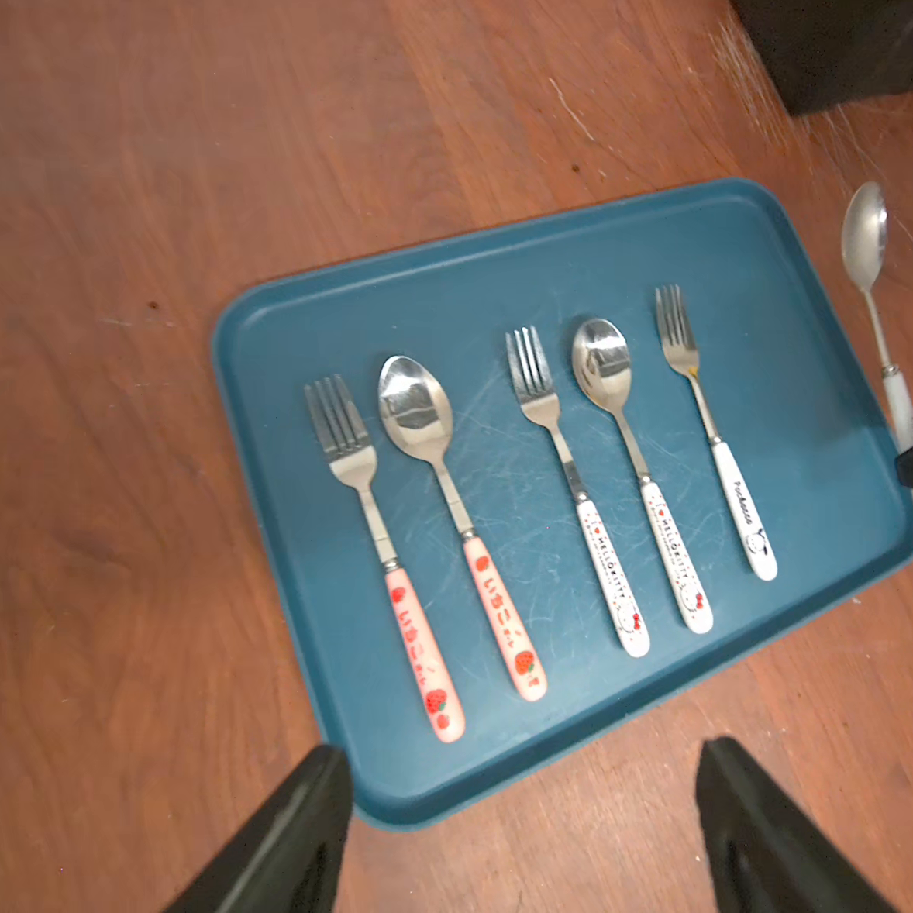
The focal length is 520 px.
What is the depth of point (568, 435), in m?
0.31
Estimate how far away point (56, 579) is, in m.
0.24
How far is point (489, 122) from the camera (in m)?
0.35
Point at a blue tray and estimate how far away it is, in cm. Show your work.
Location: (434, 301)
Endpoints: (276, 577), (866, 380)
Size in pixels = √((866 - 276)² + (577 - 380)²) = 622 px
Real size ≈ 38.3 cm
Depth = focal length · real size / size in pixels = 520 · 38.3 / 622 = 32.0 cm
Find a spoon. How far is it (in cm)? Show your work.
Location: (413, 397)
Endpoints: (391, 357), (542, 696)
Size in pixels = √((542 - 391)² + (696 - 357)²) = 371 px
Real size ≈ 18.2 cm
Depth = focal length · real size / size in pixels = 520 · 18.2 / 371 = 25.5 cm
